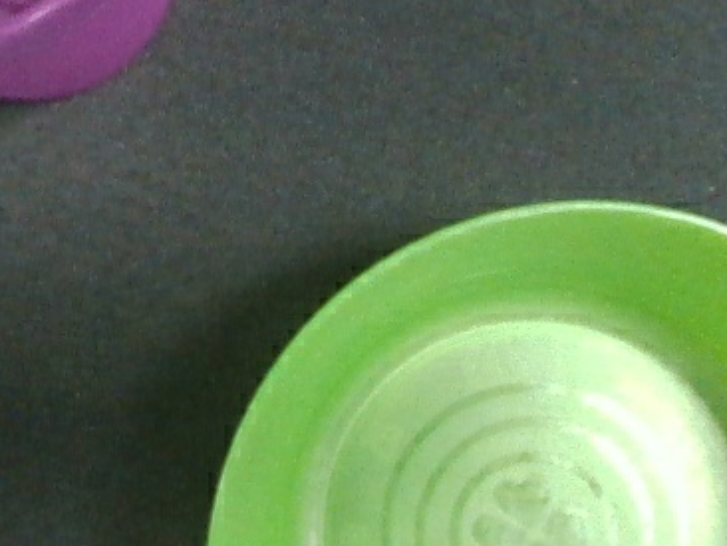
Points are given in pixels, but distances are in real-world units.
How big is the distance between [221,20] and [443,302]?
0.230ft

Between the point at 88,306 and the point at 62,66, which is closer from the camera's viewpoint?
the point at 62,66

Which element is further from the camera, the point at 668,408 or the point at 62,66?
the point at 668,408

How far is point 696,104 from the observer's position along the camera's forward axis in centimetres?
23.9

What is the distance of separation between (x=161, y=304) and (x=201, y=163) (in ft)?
0.094

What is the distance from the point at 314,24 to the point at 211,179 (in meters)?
0.036

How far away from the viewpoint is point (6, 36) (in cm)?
15.1

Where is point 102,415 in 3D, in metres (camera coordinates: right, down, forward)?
(-0.051, 0.028, 0.231)

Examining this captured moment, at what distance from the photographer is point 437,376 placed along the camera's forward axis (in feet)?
0.760

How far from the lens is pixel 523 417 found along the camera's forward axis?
0.764 feet

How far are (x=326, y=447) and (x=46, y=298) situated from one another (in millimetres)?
62

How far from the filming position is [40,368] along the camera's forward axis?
231mm

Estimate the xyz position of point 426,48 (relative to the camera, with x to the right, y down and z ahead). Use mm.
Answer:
(12, -43, 237)

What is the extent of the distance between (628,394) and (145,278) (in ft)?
0.313

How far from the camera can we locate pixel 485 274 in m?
0.214

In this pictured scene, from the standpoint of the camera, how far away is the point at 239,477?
0.192 meters

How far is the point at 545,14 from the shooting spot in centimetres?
23.8

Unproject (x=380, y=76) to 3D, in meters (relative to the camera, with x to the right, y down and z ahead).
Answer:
(0.003, -0.038, 0.236)

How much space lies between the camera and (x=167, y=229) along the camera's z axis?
0.233 metres

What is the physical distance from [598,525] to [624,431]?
19mm

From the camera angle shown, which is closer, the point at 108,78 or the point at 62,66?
the point at 62,66
